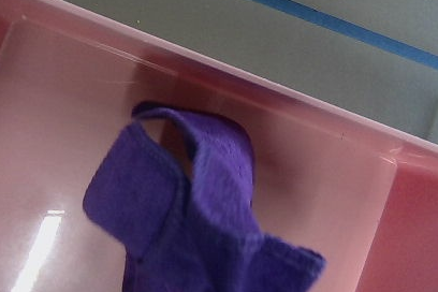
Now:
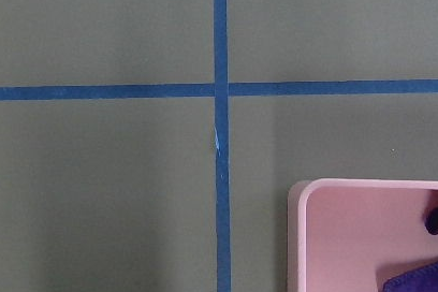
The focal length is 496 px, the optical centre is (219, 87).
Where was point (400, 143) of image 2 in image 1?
[148, 17]
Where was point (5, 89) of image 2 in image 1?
out of view
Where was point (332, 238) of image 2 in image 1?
[38, 85]
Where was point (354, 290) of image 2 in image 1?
[42, 143]
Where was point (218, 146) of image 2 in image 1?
out of view
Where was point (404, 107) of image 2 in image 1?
out of view
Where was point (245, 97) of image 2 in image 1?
out of view
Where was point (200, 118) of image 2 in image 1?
out of view
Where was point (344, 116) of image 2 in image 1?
out of view
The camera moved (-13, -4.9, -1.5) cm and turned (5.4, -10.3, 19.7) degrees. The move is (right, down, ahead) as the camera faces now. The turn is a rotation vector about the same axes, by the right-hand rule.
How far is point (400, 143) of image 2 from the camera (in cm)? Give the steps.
In image 1: (148, 17)
Lens distortion: small
Without the rotation = (148, 17) rotated by (-5.4, 10.3, -19.7) degrees = (225, 76)
Shift in x = 225 - 400 = -175 px
Pixels from centre = 225 - 219 = 6 px
Depth = (focal length · move right - pixels from centre · move ahead) / shift = (496 · (-13) - 6 · (-1.5)) / (-175) = (-6448 - (-9)) / (-175) = -6439 / (-175) = 36.8 cm
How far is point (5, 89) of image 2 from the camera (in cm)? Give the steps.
In image 1: out of view, so can't triangulate
Depth by eye ≈ 36.9 cm
